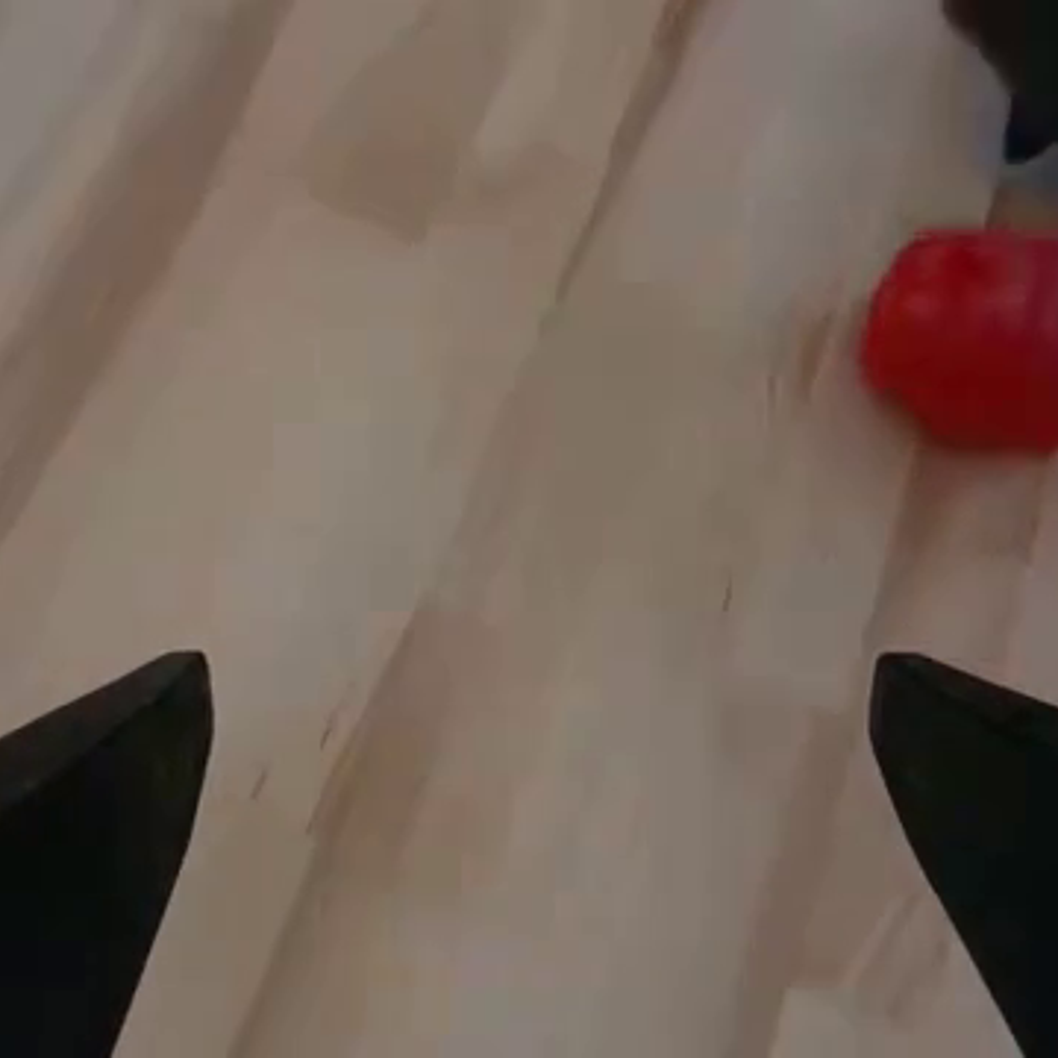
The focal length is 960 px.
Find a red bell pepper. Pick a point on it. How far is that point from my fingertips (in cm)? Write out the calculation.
Where the fingertips would meet: at (557, 704), depth ≈ 11.0 cm
Red bell pepper: at (1000, 339), depth ≈ 28.8 cm
Ahead = object depth - fingertip depth = 28.8 - 11.0 = 17.8 cm
Right of the fingertips ≈ 15.2 cm
Down from the fingertips ≈ -8.0 cm
Total distance = √(ahead² + right² + down²) = √(17.8² + 15.2² + (-8.0)²) = 24.7 cm
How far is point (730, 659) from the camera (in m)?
0.29
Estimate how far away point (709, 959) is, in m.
0.26
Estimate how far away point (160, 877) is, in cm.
9.3
